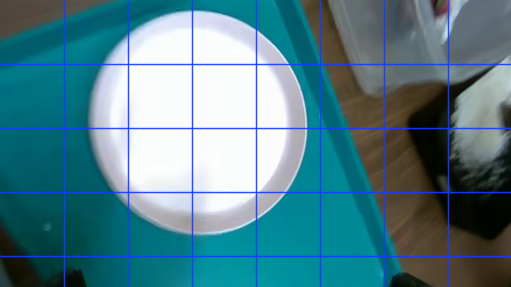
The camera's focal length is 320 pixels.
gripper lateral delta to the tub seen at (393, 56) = Right: 6.0 in
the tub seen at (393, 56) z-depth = 12.1 in
